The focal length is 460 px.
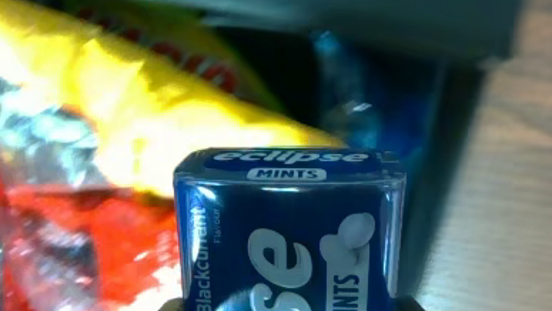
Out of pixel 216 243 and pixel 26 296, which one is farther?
pixel 26 296

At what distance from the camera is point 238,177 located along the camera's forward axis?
7.1cm

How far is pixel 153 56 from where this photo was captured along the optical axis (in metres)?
0.15

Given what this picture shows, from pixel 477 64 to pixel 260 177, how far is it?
7.4 centimetres

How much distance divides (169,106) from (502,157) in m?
0.14

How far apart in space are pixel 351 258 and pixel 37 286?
17.4cm

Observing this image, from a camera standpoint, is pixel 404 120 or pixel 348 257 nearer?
pixel 348 257

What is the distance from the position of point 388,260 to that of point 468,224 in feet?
0.51

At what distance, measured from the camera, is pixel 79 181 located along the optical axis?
18.4cm

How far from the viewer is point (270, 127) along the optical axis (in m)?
0.14

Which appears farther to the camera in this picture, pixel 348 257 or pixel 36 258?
pixel 36 258

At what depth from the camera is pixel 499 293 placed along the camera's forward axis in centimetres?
21.4

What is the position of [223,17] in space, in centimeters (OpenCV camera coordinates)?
(-1.4, -3.8, 12.9)

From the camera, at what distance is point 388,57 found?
15.3 cm

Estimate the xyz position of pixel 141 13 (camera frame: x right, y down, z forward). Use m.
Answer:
(-0.046, -0.049, 0.161)

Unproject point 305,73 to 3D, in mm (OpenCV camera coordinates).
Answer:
(11, -30, 173)

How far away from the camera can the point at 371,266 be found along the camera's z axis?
0.07m

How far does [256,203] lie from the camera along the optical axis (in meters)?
0.07

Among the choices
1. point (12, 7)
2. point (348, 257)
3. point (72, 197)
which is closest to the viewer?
point (348, 257)

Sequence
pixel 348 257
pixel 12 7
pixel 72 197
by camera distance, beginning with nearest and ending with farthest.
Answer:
pixel 348 257 < pixel 12 7 < pixel 72 197

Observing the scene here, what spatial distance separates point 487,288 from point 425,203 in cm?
5.2

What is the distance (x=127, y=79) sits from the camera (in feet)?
0.48

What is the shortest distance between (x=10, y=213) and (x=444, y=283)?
19.8 cm
